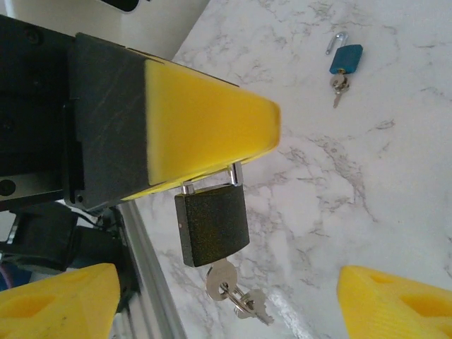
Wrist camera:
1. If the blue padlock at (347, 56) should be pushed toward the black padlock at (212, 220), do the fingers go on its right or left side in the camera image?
right
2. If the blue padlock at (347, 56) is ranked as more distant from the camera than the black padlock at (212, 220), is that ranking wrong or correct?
correct
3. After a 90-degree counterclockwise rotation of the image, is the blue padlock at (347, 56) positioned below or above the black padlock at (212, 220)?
above
